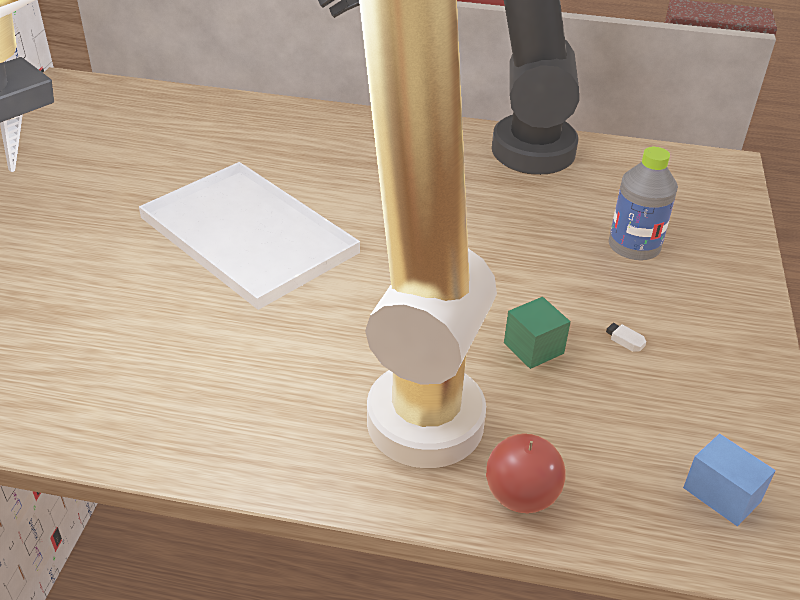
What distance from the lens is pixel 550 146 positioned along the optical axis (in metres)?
1.26

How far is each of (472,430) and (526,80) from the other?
0.53m

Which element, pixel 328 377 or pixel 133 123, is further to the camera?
pixel 133 123

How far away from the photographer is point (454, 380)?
834mm

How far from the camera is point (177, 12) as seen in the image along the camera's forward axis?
1540 mm

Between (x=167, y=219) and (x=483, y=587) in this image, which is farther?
(x=483, y=587)

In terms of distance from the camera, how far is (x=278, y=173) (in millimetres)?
1250

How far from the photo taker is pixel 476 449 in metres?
0.89

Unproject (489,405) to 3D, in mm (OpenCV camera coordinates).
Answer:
(92, 108, 934)

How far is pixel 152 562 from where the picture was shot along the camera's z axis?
5.868ft

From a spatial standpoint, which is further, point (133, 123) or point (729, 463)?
point (133, 123)

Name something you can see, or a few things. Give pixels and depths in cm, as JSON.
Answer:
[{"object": "cube", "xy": [536, 332], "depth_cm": 95.0}, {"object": "bottle", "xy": [644, 207], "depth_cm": 107.5}]

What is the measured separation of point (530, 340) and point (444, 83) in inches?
14.85

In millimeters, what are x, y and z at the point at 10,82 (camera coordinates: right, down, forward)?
(-373, -208, 874)

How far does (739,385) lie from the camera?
0.97m

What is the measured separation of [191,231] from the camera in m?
1.14

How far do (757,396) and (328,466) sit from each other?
0.45m

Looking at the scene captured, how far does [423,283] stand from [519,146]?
0.56 metres
